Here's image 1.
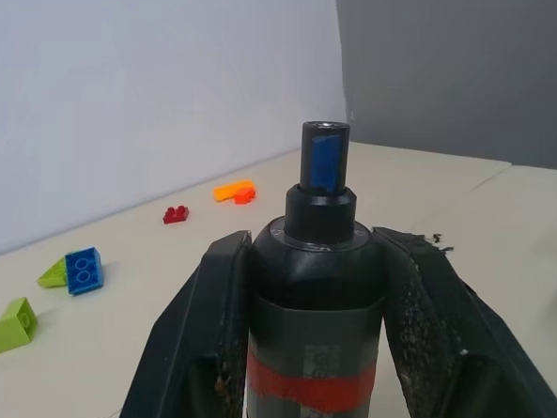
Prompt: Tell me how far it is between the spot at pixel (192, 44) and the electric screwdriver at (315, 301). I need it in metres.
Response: 0.636

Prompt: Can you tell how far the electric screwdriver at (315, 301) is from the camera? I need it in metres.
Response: 0.079

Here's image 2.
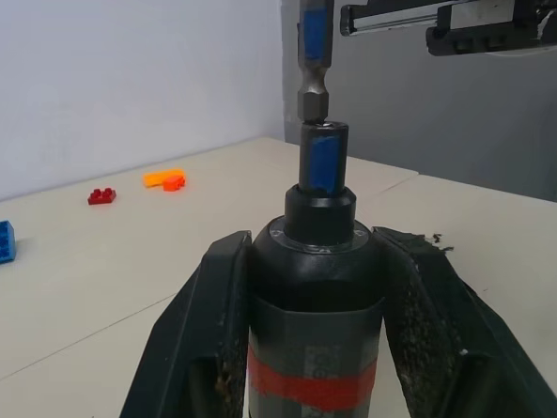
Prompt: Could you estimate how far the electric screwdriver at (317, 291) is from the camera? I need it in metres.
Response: 0.076

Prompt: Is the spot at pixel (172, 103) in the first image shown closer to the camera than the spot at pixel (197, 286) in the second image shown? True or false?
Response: false

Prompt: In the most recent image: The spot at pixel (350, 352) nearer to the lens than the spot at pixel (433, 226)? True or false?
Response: true

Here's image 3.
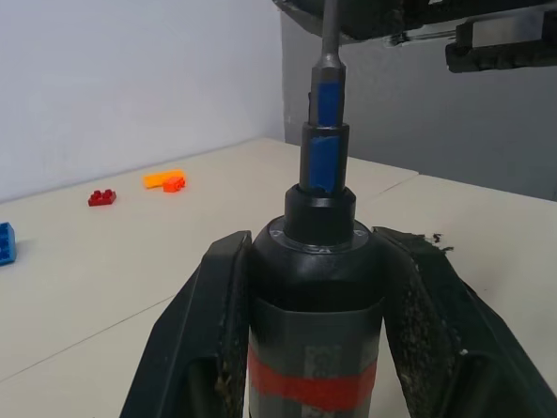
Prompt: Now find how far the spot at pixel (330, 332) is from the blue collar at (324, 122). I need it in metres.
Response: 0.045

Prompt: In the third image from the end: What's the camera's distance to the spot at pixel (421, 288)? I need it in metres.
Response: 0.068

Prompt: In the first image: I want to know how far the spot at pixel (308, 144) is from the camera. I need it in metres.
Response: 0.080

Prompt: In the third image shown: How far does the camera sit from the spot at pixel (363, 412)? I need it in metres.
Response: 0.092

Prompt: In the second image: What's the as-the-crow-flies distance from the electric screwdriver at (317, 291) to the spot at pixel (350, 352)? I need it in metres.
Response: 0.017

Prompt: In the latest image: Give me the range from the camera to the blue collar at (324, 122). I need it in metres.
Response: 0.077

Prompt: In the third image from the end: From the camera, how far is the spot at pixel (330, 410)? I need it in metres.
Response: 0.086

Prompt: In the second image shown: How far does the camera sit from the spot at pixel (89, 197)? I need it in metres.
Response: 0.543

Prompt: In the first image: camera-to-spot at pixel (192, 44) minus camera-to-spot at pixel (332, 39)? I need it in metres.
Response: -0.176

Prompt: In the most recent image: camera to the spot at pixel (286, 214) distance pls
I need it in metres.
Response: 0.086

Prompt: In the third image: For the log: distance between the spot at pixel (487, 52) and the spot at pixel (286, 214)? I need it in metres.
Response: 0.082

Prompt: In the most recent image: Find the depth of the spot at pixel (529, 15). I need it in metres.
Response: 0.100

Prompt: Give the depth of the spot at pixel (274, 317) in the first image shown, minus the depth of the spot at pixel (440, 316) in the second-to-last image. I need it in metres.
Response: 0.020

